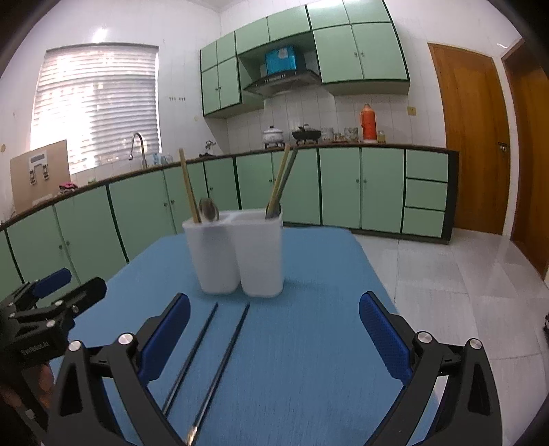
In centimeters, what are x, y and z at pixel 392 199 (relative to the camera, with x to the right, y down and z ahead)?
(94.7, -28.2, 149.0)

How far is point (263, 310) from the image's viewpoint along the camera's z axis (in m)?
0.29

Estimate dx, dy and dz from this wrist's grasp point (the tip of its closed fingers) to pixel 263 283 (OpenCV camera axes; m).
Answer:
(-0.018, 0.037, 0.184)

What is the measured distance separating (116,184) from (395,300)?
6.208 ft

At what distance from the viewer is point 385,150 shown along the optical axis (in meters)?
1.38

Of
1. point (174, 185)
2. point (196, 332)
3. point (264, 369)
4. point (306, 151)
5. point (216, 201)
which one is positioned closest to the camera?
point (264, 369)

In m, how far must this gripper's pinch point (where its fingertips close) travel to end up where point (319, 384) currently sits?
0.13

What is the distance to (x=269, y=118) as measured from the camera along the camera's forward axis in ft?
7.69

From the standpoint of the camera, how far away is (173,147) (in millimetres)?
2029

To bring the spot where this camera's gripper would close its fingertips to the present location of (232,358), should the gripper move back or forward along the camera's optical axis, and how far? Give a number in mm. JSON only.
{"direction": "forward", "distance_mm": 83}

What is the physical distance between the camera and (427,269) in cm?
112.8

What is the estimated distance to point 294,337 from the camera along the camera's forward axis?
23.9 cm

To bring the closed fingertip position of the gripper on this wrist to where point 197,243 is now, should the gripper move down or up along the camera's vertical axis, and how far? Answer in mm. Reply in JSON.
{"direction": "up", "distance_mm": 24}

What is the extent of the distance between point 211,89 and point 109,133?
4.424 feet

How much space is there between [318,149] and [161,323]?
71.44 inches

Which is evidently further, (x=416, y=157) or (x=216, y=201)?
(x=216, y=201)

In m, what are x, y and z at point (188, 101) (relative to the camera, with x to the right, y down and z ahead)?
(-1.054, -1.631, 2.046)

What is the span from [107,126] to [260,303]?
216.2 cm

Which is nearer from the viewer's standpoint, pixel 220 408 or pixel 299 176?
pixel 220 408

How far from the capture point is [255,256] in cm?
29.8

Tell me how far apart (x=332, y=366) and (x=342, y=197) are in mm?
1682

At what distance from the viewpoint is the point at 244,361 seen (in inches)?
8.18

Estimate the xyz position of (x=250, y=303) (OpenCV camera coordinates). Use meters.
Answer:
(-0.036, 0.104, 0.310)

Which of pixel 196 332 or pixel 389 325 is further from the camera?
pixel 196 332

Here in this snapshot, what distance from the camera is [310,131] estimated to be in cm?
183.7

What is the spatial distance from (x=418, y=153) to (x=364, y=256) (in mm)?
1389

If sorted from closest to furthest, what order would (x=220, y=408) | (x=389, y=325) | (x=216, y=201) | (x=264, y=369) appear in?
(x=389, y=325) → (x=220, y=408) → (x=264, y=369) → (x=216, y=201)
